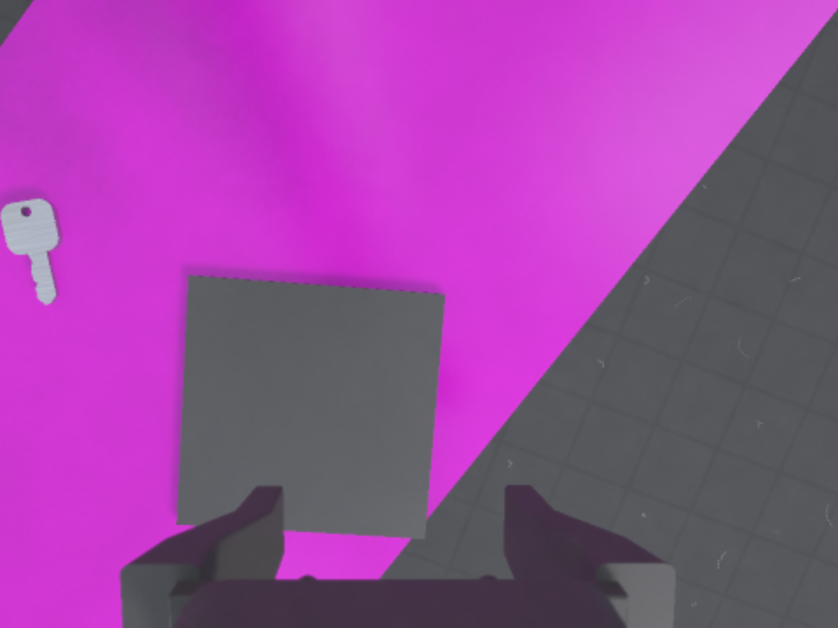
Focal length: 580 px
[request] How far off are the gripper fingertips from the tile at (309, 403)? No need to be exact.
[reply] 81 mm.
[request] How far must the end effector travel sideways and vertically to aim directly at the key at (35, 241)? No need to be exact.
[reply] 137 mm to the left, then 79 mm up.
[request] Is the spot at (117, 466) less than 69 mm away from the gripper tips or not? (Y/N)
[reply] N.
[request] Given the gripper's current pointing direction, how far ahead of the fingertips is the key at (35, 241)? No need to be exact.
[reply] 70 mm.
[request] Along the gripper's forward direction, how far do the fingertips have left to the spot at (325, 191)? No need to be exact.
[reply] 77 mm.
[request] In this camera frame, is the spot at (325, 191) above or below where the gripper is pointing, i.e. should it move up or down?
[reply] Up.
[request] Camera view: the spot at (325, 191) left or right of the gripper?
[reply] Left.
